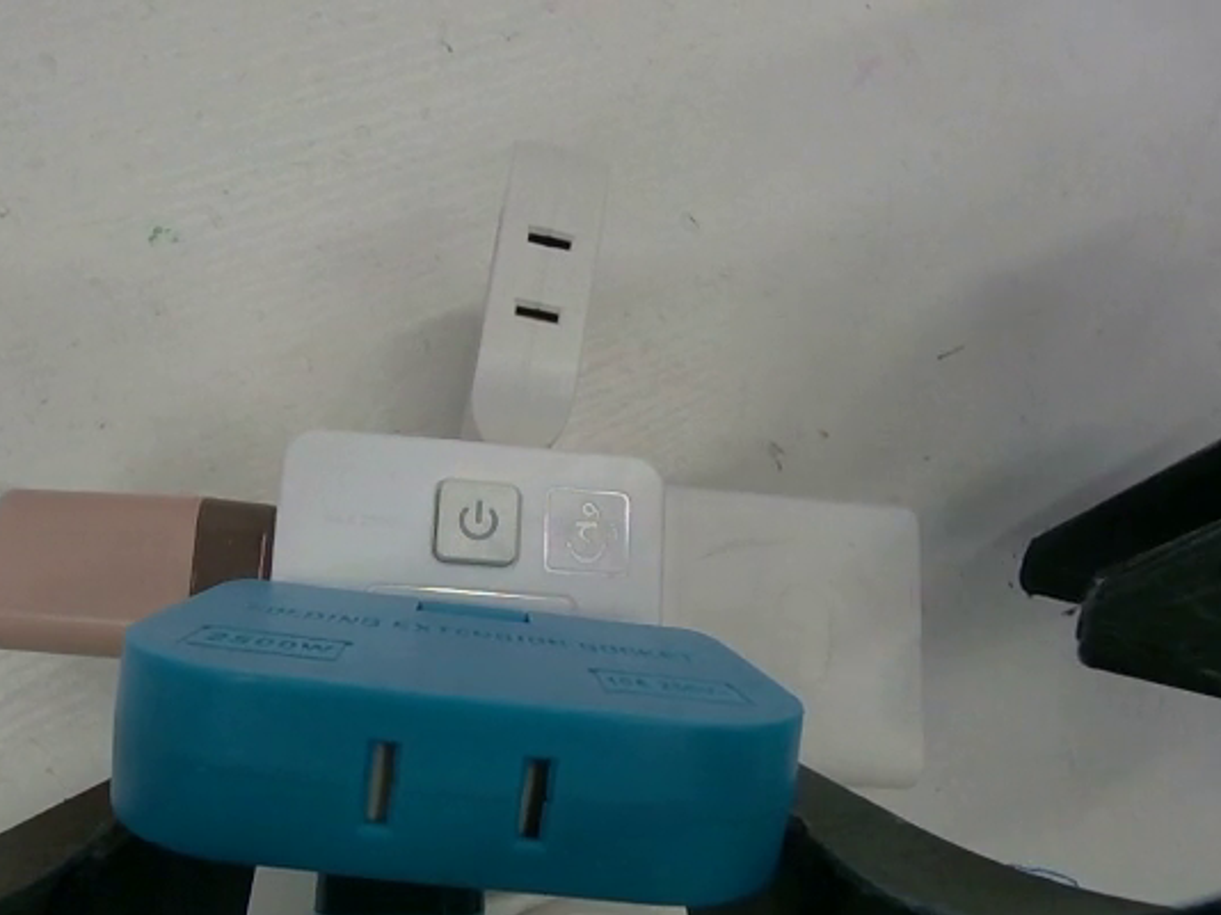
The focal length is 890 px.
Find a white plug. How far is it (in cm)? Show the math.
Pixel: (547, 239)
Edge pixels: (490, 288), (589, 306)
Span in pixels = √((589 - 490)² + (306 - 288)²) = 101 px
Physical span ≈ 1.6 cm
Distance from the camera = focal length · physical span / span in pixels = 890 · 1.6 / 101 = 14.1 cm
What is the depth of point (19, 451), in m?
0.19
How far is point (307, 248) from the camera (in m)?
0.21
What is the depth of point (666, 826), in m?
0.08
